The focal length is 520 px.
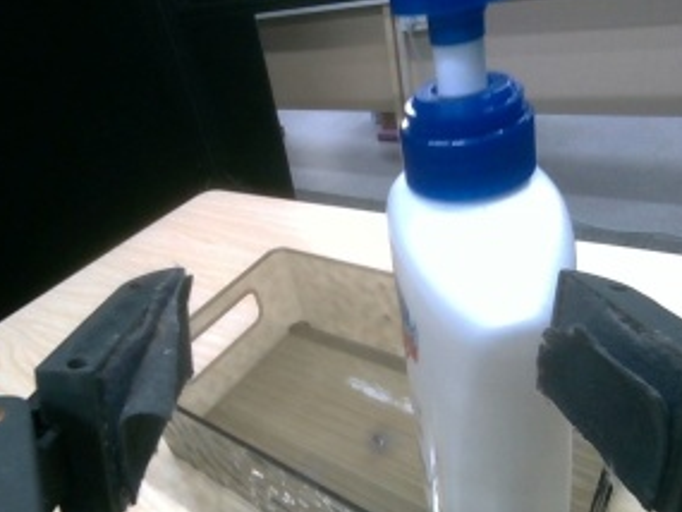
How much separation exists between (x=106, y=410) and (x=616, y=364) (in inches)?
2.88

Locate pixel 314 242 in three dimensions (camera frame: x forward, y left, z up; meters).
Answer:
(0.557, 0.029, 0.014)

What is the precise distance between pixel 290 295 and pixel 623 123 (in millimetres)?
2029

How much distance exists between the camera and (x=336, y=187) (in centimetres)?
210.4

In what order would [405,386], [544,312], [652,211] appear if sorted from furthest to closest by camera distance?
[652,211] > [405,386] > [544,312]

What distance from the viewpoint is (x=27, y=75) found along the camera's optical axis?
3.956 feet

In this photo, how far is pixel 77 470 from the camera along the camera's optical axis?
0.221 ft

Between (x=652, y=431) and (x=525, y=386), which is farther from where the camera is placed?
(x=525, y=386)

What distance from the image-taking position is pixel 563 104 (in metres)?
1.416

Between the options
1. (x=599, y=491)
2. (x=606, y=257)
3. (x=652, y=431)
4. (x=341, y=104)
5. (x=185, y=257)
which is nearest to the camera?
(x=652, y=431)

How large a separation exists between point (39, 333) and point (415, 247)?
1.627 ft

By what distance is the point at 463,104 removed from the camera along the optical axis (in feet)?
0.430

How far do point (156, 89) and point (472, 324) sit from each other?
1.545 metres

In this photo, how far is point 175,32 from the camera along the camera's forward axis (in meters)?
1.389

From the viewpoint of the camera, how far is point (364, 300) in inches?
15.12

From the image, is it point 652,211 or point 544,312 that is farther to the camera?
point 652,211

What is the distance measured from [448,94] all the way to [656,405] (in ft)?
0.295

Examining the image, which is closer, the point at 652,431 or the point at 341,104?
the point at 652,431

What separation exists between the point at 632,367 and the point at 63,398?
0.261ft

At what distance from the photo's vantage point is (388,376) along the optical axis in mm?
376

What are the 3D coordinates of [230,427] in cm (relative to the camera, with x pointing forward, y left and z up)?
(36.4, 7.8, -12.2)

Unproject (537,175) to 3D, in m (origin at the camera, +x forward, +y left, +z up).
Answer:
(0.146, -0.054, 0.022)

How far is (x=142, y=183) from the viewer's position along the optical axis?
1.506 m
